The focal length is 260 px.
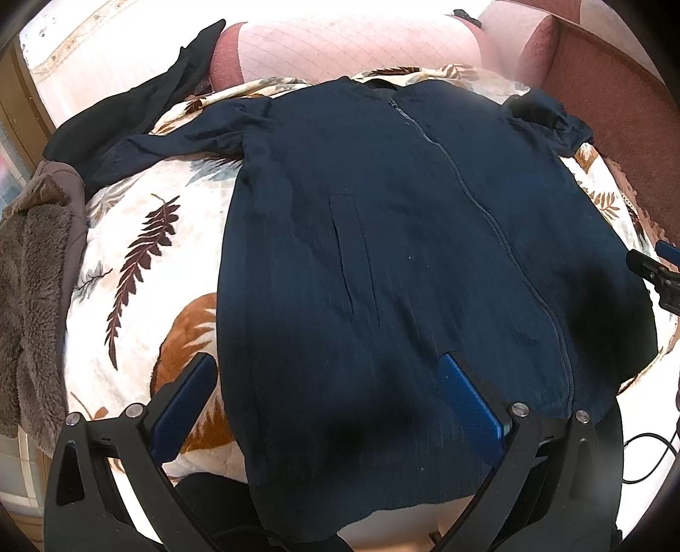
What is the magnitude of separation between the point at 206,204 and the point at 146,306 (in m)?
0.127

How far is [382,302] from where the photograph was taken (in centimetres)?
17.7

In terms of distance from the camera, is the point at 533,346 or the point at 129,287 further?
the point at 129,287

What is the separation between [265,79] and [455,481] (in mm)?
670

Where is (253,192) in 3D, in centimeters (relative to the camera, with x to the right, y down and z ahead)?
(-7.6, -9.2, 23.9)

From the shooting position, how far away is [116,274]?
0.219 m

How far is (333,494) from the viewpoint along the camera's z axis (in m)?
0.121

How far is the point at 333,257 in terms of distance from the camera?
0.197 m

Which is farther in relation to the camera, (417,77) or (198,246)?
(417,77)

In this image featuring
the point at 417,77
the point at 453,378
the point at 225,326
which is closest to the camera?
the point at 453,378

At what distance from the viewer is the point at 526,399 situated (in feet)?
0.416

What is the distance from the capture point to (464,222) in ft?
0.631

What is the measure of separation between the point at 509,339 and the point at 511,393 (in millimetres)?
37

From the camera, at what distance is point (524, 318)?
15.1cm

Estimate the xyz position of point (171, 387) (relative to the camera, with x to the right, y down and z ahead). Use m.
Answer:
(-0.059, 0.037, 0.078)

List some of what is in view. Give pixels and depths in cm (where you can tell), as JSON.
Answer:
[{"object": "black garment", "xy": [140, 106], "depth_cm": 37.0}, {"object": "large dark navy zip-front jacket", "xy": [404, 238], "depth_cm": 19.7}, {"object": "leaf-patterned blanket", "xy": [145, 263], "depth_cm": 22.1}, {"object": "brown fleece garment", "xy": [30, 297]}]

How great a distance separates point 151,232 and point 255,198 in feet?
0.442

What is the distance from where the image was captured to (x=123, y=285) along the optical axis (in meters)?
0.211
